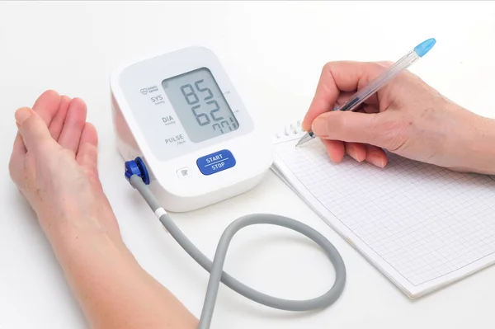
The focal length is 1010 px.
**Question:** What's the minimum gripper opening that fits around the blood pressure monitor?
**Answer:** 10 cm

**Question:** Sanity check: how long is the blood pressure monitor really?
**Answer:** 14 cm

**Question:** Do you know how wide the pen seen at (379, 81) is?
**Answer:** 1 cm

